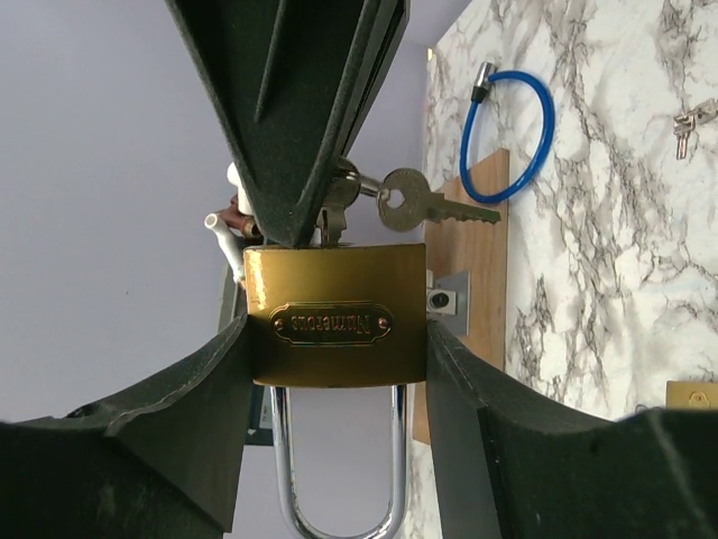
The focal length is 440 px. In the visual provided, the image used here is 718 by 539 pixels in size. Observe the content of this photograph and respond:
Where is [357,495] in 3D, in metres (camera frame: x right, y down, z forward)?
(-0.008, 0.384, 0.761)

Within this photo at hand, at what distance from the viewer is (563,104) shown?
54.9 cm

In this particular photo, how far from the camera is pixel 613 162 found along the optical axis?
1.530ft

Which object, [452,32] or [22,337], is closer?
[22,337]

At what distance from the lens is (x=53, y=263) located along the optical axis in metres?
0.65

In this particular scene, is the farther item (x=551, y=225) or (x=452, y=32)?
(x=452, y=32)

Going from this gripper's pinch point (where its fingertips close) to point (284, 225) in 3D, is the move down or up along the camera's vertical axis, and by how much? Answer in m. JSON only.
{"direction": "up", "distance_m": 0.032}

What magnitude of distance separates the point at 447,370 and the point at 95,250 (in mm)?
719

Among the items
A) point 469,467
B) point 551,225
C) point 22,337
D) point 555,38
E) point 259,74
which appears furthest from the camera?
point 22,337

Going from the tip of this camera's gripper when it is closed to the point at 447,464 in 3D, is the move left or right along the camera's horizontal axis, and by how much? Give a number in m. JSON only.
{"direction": "right", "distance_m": 0.026}

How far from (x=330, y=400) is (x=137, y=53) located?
685mm

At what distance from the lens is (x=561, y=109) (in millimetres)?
552

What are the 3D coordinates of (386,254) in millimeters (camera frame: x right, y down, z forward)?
(7, -6, 134)

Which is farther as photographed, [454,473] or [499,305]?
[499,305]

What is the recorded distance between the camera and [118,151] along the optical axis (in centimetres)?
70.9

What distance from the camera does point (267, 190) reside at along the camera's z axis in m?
0.12

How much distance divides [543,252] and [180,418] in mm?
534

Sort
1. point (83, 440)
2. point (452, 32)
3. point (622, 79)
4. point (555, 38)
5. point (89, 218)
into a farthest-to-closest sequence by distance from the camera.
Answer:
1. point (452, 32)
2. point (89, 218)
3. point (555, 38)
4. point (622, 79)
5. point (83, 440)

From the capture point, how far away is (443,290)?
0.67 meters

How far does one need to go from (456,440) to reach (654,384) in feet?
1.27

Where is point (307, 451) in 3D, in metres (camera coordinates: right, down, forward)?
(-0.092, 0.300, 0.743)

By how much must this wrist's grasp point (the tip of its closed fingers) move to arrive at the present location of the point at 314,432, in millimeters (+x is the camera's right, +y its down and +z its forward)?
(-75, 252, 602)

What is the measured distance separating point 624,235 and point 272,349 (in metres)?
0.43

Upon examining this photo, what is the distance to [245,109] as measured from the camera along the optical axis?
0.375ft

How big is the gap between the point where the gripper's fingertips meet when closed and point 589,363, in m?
0.40

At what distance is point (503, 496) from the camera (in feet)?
0.21

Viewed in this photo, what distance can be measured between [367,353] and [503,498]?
75mm
